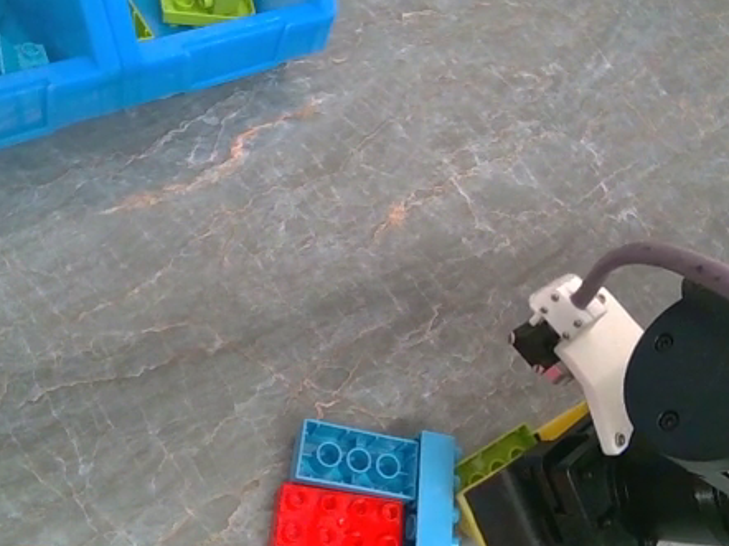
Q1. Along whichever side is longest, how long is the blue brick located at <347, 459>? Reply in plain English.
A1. It comes to about 6.4 centimeters.

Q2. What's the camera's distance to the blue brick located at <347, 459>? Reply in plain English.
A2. The camera is 33.1 centimeters from the blue brick located at <347, 459>.

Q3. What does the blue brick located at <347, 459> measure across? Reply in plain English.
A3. The blue brick located at <347, 459>: about 3.2 centimeters.

